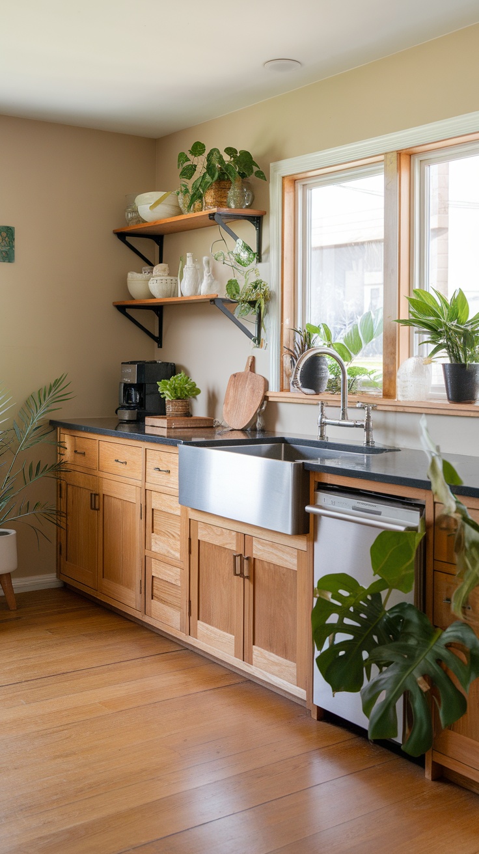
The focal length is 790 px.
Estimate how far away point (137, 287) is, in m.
4.438
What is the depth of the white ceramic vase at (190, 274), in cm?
405.1
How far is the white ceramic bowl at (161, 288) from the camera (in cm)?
426.6
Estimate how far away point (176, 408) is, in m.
3.904
